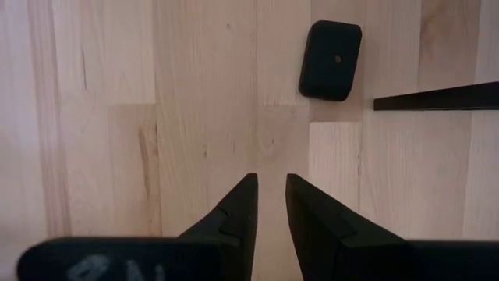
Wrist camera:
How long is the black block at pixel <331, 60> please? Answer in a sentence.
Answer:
End to end, the black block at pixel <331, 60> spans about 62 mm.
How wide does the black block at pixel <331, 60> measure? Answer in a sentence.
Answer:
The black block at pixel <331, 60> has a width of 41 mm.
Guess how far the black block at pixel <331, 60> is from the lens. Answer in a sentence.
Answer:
The black block at pixel <331, 60> lies at roughly 200 mm from the camera.
